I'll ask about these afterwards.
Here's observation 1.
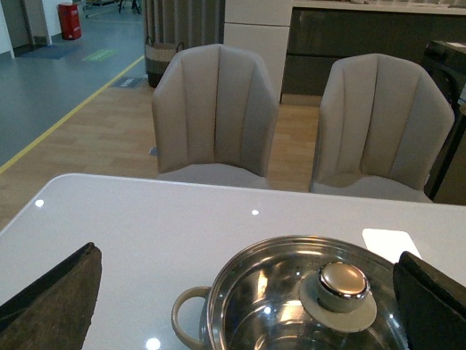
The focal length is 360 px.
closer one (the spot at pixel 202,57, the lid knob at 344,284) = The lid knob at 344,284.
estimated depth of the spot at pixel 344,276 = 32 cm.
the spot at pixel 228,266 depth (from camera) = 39 cm.
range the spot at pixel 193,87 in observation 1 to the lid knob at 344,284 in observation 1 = 118 cm.
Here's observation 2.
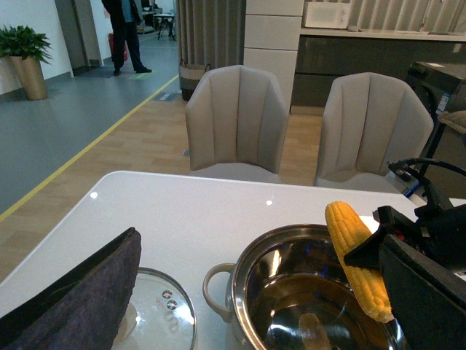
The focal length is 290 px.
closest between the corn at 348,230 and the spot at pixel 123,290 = The spot at pixel 123,290.
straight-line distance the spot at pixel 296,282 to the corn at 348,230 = 15 cm.
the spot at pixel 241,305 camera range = 33 cm.
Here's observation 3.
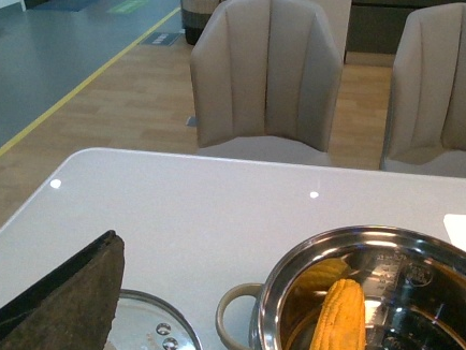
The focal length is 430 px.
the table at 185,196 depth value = 73 cm.
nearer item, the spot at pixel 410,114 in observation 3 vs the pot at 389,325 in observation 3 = The pot at 389,325 in observation 3.
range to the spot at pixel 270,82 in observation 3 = 142 cm.
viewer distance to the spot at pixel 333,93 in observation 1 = 128 cm.
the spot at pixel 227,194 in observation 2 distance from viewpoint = 77 cm.
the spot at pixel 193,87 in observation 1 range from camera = 137 cm.
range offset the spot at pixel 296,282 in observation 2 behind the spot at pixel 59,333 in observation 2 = 38 cm.
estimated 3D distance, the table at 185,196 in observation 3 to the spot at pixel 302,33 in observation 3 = 80 cm.
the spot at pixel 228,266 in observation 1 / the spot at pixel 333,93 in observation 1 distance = 104 cm.
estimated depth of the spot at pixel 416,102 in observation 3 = 129 cm.
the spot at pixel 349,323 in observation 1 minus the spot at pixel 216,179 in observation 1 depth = -110 cm.
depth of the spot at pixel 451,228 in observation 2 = 25 cm.
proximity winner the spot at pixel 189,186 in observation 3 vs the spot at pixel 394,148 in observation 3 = The spot at pixel 189,186 in observation 3.
